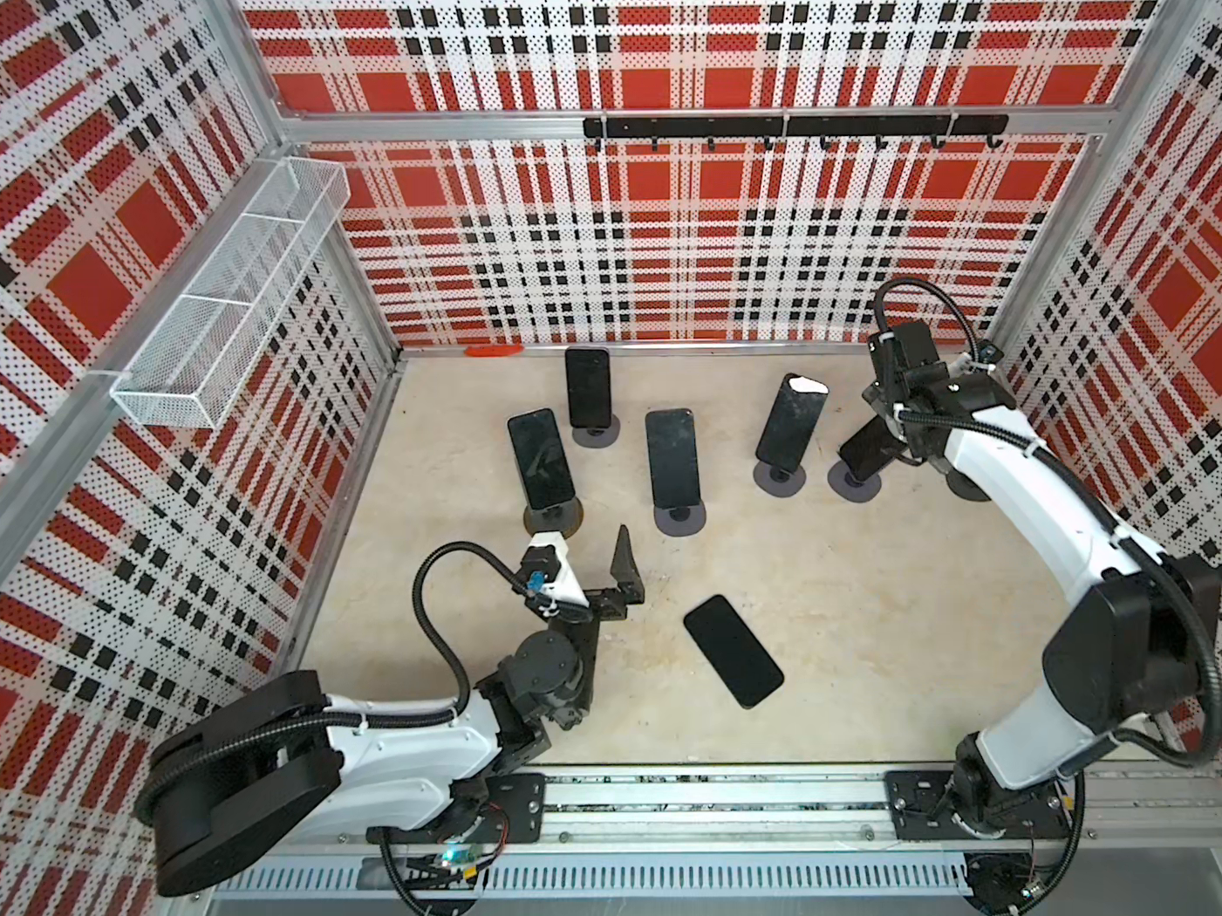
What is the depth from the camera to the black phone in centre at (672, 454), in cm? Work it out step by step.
Opposite edges: (668, 407), (677, 500)
Actual span ≈ 13.7 cm
Span in the image = √((677 - 668)² + (500 - 407)²) = 93 px
Focal length ≈ 640 px
Distance = focal length × actual span / span in the image = 640 × 13.7 / 93 = 94.3 cm
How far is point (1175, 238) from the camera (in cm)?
83.5
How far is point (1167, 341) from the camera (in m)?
0.848
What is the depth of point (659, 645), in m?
0.880
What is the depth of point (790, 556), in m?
0.967
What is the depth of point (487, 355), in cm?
125.2
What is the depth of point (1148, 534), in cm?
88.7
